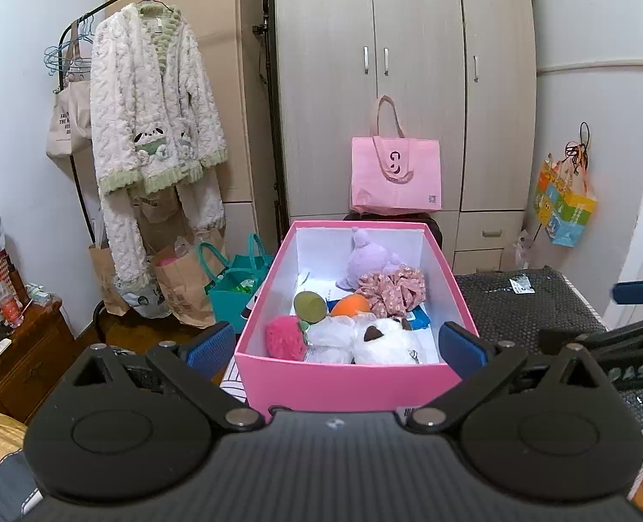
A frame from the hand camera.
Measured from the camera, the point at (150, 374) is 8.2 cm away.
The picture puts the point at (92, 200) at a depth of 117.9 cm.
In this image, the point at (541, 71) is behind the point at (356, 369) by roughly 69.0 cm.
As the crow flies, the point at (541, 71) to the point at (92, 200) is 207.1 cm.
In camera coordinates, the point at (388, 206) has a depth of 104.7 cm.
The distance from the point at (397, 237) to the point at (356, 369) is 28.3 cm.
In the comparison between the point at (92, 280) and the point at (397, 237), the closer to the camera is the point at (397, 237).
The distance of the point at (388, 206) from the point at (150, 374) is about 102.7 cm.
